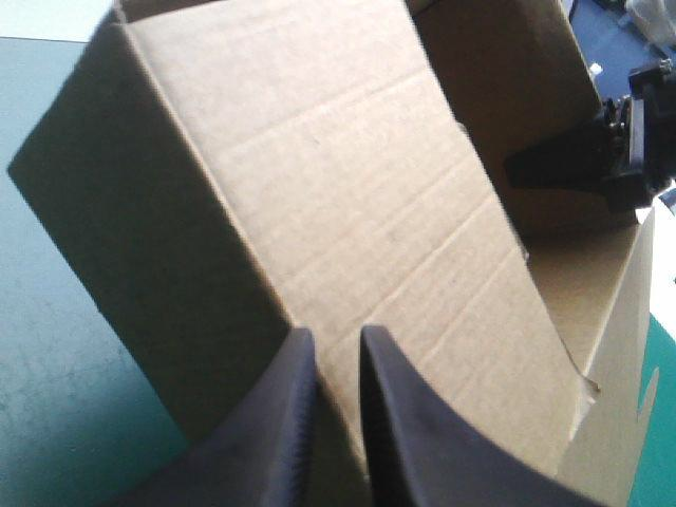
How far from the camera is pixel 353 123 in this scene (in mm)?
159

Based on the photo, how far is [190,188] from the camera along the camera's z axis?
0.402ft

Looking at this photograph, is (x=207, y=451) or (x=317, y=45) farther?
(x=317, y=45)

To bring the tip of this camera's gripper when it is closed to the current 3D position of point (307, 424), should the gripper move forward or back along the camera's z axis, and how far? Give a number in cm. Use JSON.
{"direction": "back", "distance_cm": 2.3}

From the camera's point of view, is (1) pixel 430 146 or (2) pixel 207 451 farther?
(1) pixel 430 146

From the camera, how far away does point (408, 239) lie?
16.3cm

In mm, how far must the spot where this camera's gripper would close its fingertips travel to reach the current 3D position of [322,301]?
18

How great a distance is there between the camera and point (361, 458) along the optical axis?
0.427ft

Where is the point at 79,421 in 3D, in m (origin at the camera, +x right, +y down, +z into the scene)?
(-0.152, 0.117, 0.316)

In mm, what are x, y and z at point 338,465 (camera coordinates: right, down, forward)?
(1, 61, 134)

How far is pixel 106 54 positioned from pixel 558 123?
0.324 m

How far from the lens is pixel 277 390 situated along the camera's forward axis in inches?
3.46

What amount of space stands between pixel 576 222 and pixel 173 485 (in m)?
0.374

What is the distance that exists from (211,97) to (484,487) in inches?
3.92

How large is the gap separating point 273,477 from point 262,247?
0.216ft

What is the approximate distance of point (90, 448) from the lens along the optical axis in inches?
12.22

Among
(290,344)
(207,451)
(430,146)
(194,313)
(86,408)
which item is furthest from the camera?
(86,408)

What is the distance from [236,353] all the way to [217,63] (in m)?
0.075

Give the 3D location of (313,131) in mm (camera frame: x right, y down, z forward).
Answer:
(-6, -27, 146)

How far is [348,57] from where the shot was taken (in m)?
0.166

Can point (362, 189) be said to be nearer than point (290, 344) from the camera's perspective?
No

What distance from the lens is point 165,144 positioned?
12.1 cm

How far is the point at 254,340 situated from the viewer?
5.28 inches

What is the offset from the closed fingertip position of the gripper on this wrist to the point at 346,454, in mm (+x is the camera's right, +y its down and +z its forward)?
(2, 25, 10)

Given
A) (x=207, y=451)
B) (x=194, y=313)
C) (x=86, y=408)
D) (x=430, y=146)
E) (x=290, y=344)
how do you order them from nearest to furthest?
(x=207, y=451) < (x=290, y=344) < (x=194, y=313) < (x=430, y=146) < (x=86, y=408)

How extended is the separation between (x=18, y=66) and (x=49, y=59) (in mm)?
28

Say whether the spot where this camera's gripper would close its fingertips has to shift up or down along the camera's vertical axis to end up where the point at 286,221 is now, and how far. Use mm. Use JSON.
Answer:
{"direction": "up", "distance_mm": 33}
